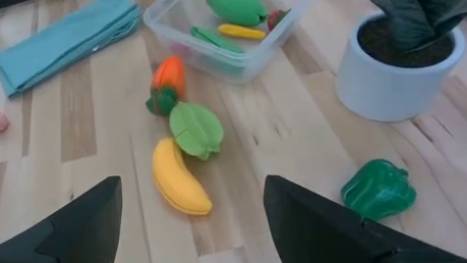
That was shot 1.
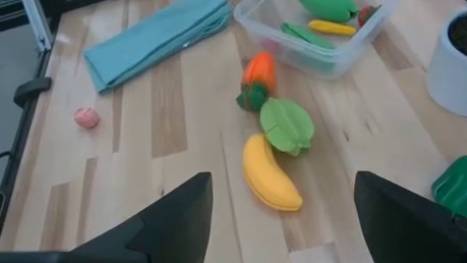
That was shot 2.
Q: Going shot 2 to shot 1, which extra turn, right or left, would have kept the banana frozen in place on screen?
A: Left
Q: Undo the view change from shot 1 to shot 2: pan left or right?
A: Right
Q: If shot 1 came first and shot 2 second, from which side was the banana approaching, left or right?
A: Left
